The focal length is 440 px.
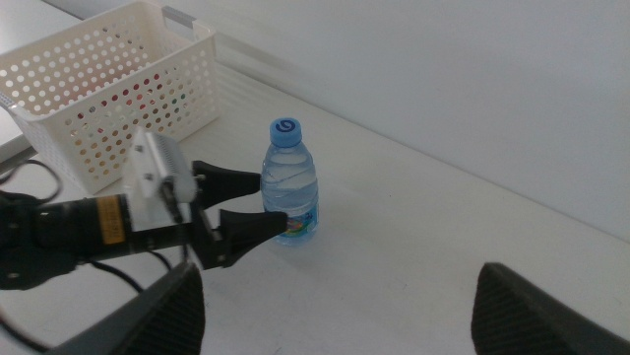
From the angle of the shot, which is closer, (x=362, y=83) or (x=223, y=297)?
(x=223, y=297)

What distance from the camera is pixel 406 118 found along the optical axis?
64.8cm

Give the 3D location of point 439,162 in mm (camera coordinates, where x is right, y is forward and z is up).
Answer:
(194, 658, 26)

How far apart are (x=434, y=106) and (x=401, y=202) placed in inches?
5.43

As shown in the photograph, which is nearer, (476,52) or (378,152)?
(476,52)

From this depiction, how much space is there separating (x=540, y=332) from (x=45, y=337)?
1.652ft

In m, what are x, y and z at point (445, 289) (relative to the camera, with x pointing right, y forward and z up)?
(0.155, 0.503, -0.123)

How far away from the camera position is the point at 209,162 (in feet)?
2.145

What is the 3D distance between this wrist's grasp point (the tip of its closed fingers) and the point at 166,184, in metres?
0.246

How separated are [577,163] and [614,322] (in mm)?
181

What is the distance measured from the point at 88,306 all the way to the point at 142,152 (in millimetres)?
224

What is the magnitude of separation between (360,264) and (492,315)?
0.425 metres

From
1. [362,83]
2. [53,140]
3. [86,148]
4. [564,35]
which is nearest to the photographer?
[564,35]

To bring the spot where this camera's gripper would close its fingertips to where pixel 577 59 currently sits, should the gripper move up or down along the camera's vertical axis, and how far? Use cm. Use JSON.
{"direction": "up", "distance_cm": 15.6}

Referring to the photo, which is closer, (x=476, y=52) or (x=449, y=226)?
(x=476, y=52)

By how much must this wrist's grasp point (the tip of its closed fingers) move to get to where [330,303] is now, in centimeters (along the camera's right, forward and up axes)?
(1.7, 37.0, -10.3)

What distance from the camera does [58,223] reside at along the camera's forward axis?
35.1 centimetres

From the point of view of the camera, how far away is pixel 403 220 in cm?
57.6

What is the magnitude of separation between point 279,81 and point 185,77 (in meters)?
0.195

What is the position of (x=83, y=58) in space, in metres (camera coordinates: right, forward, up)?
(-0.338, 0.671, 0.182)

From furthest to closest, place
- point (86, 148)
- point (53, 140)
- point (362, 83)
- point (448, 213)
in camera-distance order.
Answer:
1. point (362, 83)
2. point (448, 213)
3. point (86, 148)
4. point (53, 140)

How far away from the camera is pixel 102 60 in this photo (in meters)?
0.699

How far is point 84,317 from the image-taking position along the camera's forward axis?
0.474 meters

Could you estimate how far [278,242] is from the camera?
547 millimetres

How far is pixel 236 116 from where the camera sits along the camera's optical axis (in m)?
0.733

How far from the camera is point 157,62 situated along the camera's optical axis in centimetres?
56.8

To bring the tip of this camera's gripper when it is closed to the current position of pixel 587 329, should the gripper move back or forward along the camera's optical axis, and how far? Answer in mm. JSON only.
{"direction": "back", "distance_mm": 37}
